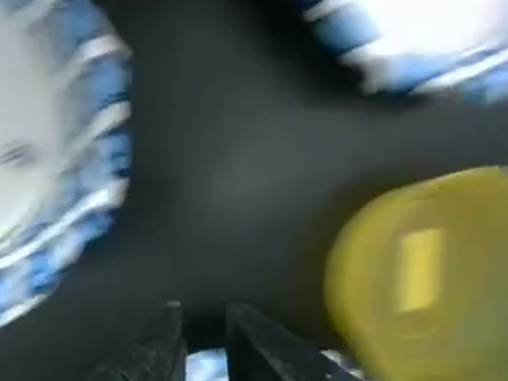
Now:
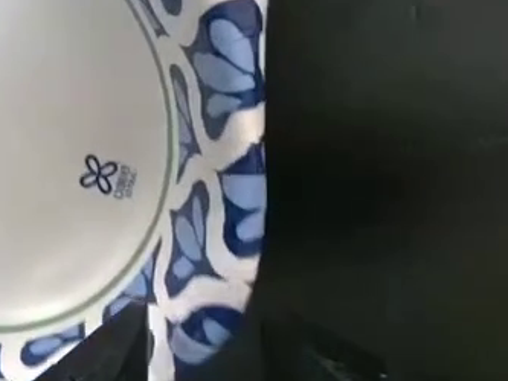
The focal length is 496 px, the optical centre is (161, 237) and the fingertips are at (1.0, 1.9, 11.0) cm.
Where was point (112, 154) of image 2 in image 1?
[23, 136]
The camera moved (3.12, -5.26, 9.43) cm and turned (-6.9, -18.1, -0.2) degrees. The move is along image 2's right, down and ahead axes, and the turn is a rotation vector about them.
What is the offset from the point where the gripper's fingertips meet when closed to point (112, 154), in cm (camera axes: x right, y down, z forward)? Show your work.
Match in image 1: (23, 136)
Lens distortion: small
Without the rotation = (23, 136) rotated by (6.9, 18.1, 0.2) degrees = (182, 76)
Shift in y = 76 - 154 = -78 px
Pixels from centre = 76 - 237 = -161 px
Depth = (focal length × move down - pixels from centre × move ahead) / shift = (496 × (-5.26) - (-161) × 9.43) / (-78) = (-2608.96 - (-1518.23)) / (-78) = -1090.73 / (-78) = 14.0 cm
Right of the camera = (x - centre x) × depth / focal length = (112 - 161) × 14.0 / 496 = -1.4 cm
Down from the camera = (y - centre y) × depth / focal length = (154 - 237) × 14.0 / 496 = -2.3 cm
Offset = (right, down, depth) - fingertips = (-1.4, -2.3, 14.0) - (1.0, 1.9, 11.0) = (-2.4, -4.2, 3.0) cm
Would closing now pinch that exact spot? no
